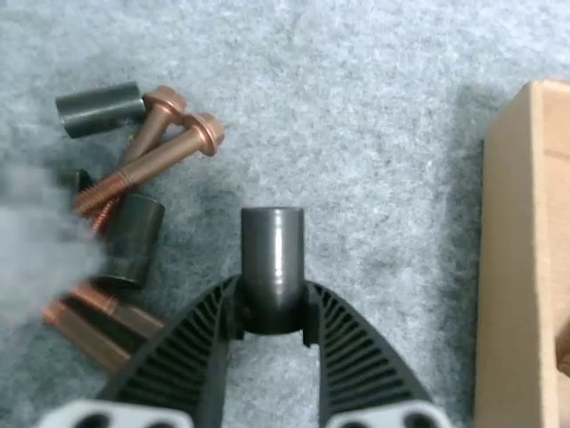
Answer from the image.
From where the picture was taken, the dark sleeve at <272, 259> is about 114 millimetres away.
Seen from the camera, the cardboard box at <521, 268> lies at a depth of 148 millimetres.
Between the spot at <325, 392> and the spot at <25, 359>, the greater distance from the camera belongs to the spot at <25, 359>.
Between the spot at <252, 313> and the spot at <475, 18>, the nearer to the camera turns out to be the spot at <252, 313>.
